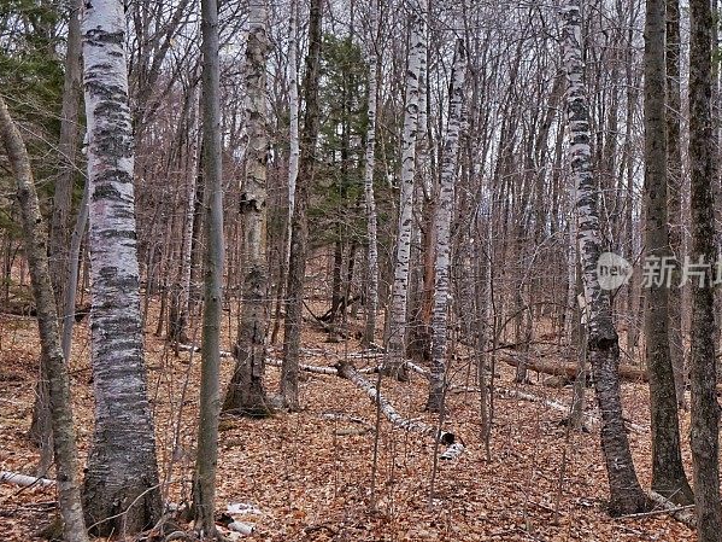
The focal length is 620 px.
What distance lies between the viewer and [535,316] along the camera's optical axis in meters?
13.2

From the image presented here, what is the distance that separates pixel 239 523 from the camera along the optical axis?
14.9 feet

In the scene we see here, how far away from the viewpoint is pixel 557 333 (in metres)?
15.7

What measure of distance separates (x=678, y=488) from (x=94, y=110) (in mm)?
5751

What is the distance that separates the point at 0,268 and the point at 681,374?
59.4ft

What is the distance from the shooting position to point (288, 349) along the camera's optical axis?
8752 mm

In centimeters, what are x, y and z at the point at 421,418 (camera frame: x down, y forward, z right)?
(208, 869, 86)

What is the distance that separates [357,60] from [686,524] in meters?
15.3

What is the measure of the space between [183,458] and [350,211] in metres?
12.4

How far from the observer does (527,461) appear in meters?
7.14

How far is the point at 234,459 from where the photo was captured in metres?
6.54

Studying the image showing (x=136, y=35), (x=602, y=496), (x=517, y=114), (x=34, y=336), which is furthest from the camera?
(x=517, y=114)

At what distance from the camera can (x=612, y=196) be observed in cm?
1434

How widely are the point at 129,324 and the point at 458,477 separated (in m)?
3.71

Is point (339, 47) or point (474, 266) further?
point (339, 47)

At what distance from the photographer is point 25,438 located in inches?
280

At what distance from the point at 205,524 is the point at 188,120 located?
14368mm

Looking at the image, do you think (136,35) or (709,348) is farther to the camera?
(136,35)

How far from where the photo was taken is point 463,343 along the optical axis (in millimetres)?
14316

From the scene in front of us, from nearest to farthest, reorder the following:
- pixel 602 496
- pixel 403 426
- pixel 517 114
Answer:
pixel 602 496, pixel 403 426, pixel 517 114

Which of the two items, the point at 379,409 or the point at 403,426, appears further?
the point at 403,426

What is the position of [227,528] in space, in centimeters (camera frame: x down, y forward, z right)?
(185, 447, -96)

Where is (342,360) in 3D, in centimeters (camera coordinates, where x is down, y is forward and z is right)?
(170, 1173, -34)
